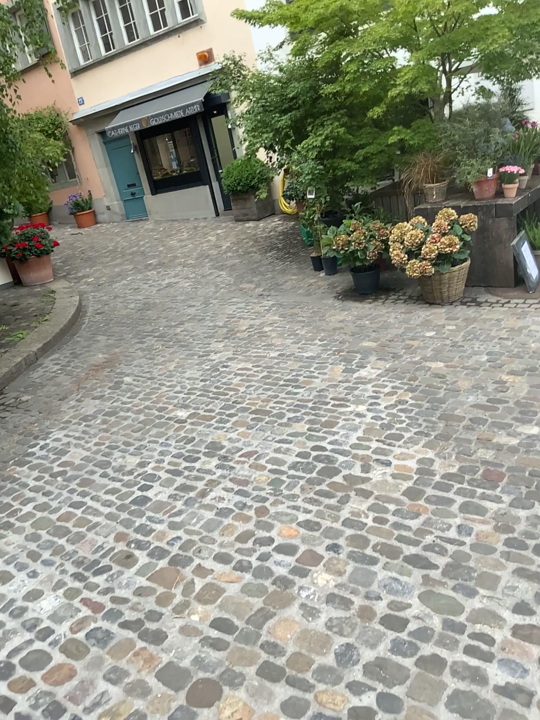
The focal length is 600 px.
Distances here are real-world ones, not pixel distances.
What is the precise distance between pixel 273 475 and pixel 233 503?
27 centimetres

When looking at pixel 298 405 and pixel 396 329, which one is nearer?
pixel 298 405

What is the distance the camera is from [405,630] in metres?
1.91

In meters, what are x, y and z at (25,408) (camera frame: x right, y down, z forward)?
(-1.81, 0.41, 4.45)

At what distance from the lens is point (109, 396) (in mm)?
4324

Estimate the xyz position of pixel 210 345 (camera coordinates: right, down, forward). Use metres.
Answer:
(-0.48, -0.05, 4.98)

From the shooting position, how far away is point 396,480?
2.71 m

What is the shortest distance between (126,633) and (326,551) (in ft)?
2.60

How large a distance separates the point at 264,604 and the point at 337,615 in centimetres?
27

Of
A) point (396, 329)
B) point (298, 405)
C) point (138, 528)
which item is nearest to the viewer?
point (138, 528)

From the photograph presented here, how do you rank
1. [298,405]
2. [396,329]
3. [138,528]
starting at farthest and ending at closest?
[396,329] → [298,405] → [138,528]

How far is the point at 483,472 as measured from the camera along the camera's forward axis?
265 cm

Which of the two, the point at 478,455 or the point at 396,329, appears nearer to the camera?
the point at 478,455

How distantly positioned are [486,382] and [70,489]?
2.40m

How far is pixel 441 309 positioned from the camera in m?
4.89

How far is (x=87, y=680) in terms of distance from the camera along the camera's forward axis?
1.94 m

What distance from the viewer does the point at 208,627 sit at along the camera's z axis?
81.7 inches

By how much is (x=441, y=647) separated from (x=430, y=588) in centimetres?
26

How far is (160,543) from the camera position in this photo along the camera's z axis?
2.59m

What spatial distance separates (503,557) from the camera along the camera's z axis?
7.06ft

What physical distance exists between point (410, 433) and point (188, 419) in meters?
1.39

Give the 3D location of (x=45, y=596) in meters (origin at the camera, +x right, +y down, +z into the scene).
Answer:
(-0.90, 0.98, 2.39)

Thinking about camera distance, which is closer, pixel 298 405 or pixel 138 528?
pixel 138 528
